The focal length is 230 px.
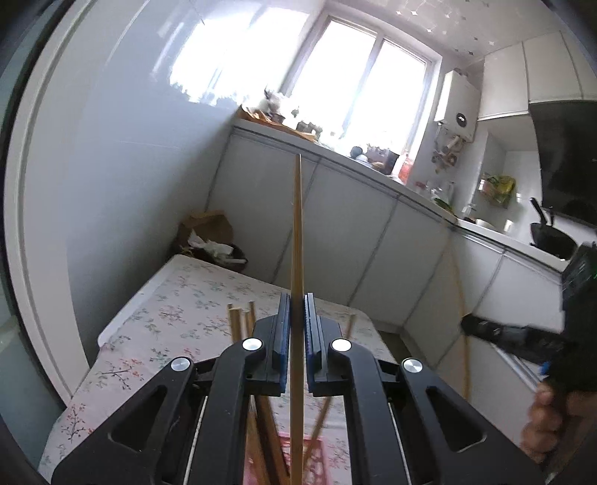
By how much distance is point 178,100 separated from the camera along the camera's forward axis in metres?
0.402

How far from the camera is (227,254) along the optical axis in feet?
2.374

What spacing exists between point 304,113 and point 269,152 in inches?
28.88

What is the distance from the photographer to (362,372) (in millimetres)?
68

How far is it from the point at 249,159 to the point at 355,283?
0.758 meters

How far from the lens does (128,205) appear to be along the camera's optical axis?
39.3 centimetres

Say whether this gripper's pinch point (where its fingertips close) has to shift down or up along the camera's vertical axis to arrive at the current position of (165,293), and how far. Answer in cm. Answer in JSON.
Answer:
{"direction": "down", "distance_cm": 6.3}

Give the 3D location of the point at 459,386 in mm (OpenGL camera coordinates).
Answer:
(667, -590, -640)

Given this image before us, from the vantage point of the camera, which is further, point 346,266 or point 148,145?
point 346,266

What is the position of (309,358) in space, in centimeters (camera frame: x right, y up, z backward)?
(0.4, -4.4, -8.0)

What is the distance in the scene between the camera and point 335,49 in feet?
4.340

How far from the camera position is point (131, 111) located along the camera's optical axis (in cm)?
27.5

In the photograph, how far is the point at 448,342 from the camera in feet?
2.679

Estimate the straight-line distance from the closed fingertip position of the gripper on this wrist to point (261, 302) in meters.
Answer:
0.423

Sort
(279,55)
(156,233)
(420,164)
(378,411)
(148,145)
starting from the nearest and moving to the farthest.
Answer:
(378,411)
(148,145)
(156,233)
(279,55)
(420,164)

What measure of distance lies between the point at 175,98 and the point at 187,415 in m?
0.565

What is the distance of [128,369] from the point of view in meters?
0.212

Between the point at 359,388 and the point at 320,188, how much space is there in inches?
37.20

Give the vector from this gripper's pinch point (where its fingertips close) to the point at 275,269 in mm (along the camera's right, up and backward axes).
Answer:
(-104, -82, -922)

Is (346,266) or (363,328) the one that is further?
(346,266)

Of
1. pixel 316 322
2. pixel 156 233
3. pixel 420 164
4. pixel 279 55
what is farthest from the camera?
pixel 420 164

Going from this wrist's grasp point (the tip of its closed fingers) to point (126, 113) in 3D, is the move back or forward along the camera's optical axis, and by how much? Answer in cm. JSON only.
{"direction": "forward", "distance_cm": 13.4}

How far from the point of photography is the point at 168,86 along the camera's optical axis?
33.7 cm

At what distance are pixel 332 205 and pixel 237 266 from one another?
1.607 ft

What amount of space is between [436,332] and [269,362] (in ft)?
3.798

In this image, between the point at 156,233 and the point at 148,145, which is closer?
the point at 148,145

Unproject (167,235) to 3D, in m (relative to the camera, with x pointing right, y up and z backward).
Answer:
(-0.427, 0.030, -0.662)
